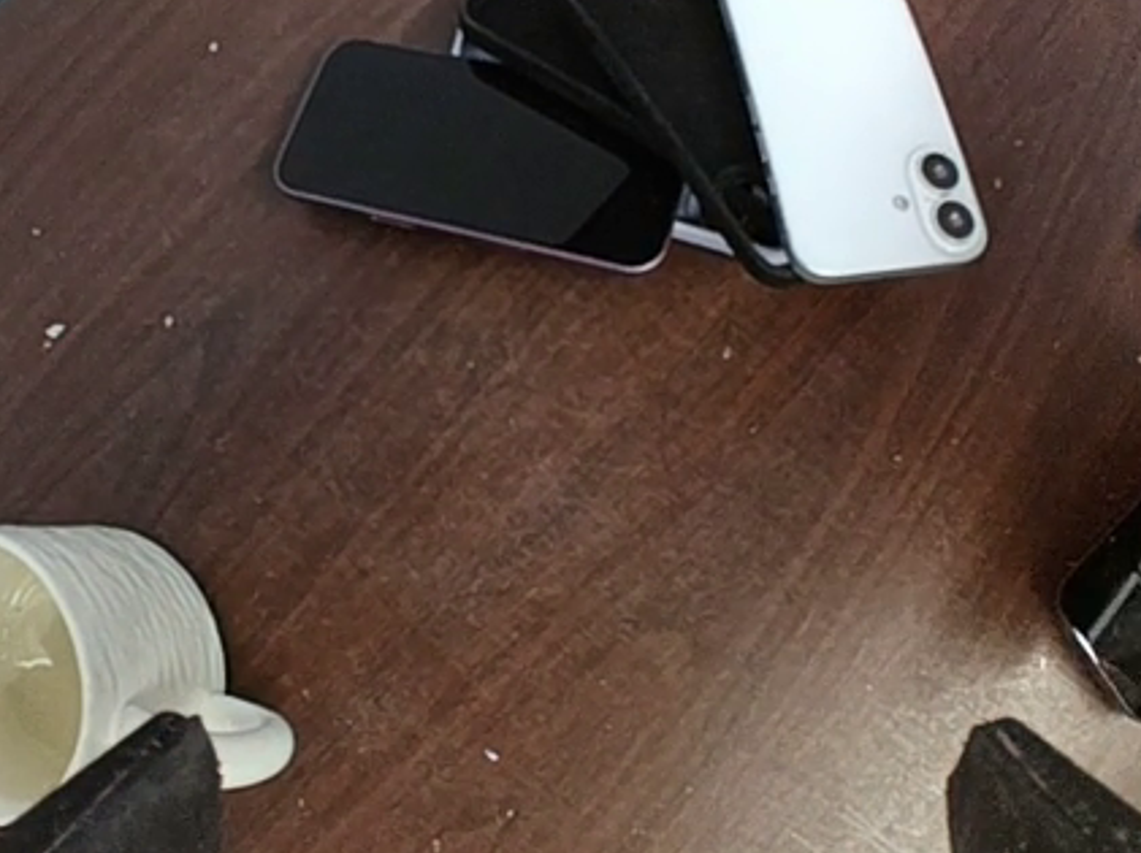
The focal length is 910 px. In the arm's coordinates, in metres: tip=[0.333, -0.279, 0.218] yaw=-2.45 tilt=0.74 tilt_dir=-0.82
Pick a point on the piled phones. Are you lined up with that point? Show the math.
Piled phones: at (470, 150)
Spot straight below the gripper: (618, 666)
Gap right in the image ≈ -0.053 m
Gap up in the image ≈ 0.176 m
Image right, in the arm's axes = (cos(yaw), sin(yaw)) = (cos(-2.45), sin(-2.45)) = (-0.770, -0.638)
Image up, in the arm's axes = (-sin(yaw), cos(yaw)) = (0.638, -0.770)
Move = gap right × image right + gap up × image up = -0.053 × (-0.770, -0.638) + 0.176 × (0.638, -0.770) = (0.153, -0.102) m
Goal = tip + move = (0.333, -0.279) + (0.153, -0.102) = (0.486, -0.381) m
Length of the move = √(0.153² + (-0.102)²) = 0.184 m
Lined up (within 0.02 m)? 0.184 ≥ 0.02, so no
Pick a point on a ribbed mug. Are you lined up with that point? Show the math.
Ribbed mug: at (25, 670)
Spot straight below the gripper: (618, 666)
Gap right in the image ≈ -0.223 m
Gap up in the image ≈ -0.022 m
Image right, in the arm's axes = (cos(yaw), sin(yaw)) = (cos(-2.45), sin(-2.45)) = (-0.770, -0.638)
Image up, in the arm's axes = (-sin(yaw), cos(yaw)) = (0.638, -0.770)
Move = gap right × image right + gap up × image up = -0.223 × (-0.770, -0.638) + (-0.022) × (0.638, -0.770) = (0.158, 0.159) m
Goal = tip + move = (0.333, -0.279) + (0.158, 0.159) = (0.491, -0.120) m
Length of the move = √(0.158² + 0.159²) = 0.224 m
Lined up (within 0.02 m)? 0.224 ≥ 0.02, so no
